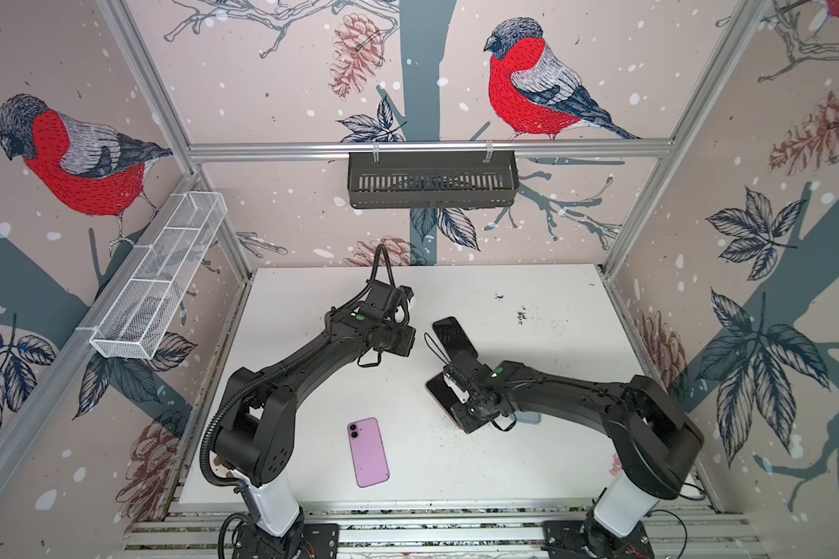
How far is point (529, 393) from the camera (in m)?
0.61
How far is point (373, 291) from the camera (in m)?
0.72
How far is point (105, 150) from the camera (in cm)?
72.8
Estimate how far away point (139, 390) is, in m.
0.81
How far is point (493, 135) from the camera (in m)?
0.95
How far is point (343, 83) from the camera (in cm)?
85.7
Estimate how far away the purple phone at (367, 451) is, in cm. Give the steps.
Actual size ≈ 15.2 cm
Endpoints: (360, 417), (374, 485)
Size in the image = √((374 - 360)² + (485 - 417)²) = 69 px
Focal length ≈ 380 px
Depth = focal length × actual size / size in the image = 380 × 15.2 / 69 = 83.7 cm
